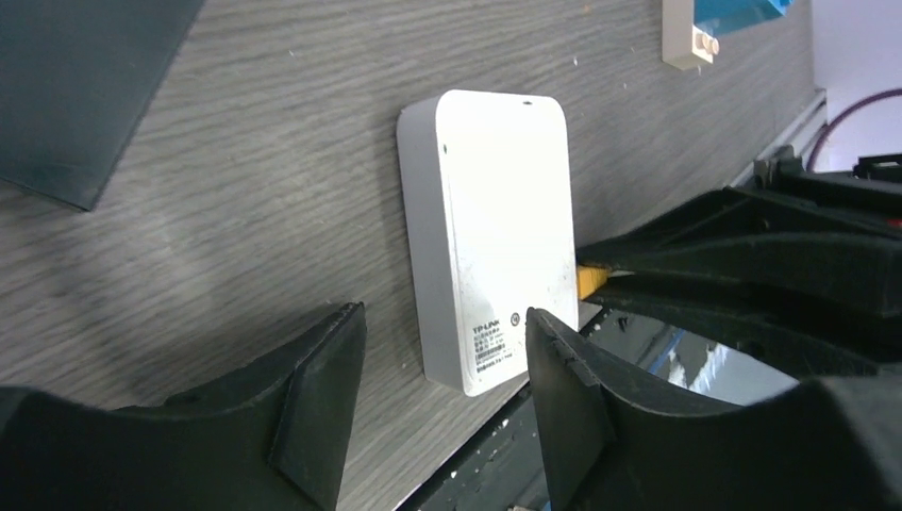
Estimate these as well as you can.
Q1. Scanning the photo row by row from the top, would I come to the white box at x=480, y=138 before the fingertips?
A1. yes

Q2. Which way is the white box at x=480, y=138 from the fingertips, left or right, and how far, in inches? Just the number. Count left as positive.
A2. -0.5

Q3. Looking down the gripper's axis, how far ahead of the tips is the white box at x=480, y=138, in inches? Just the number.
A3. 1.8

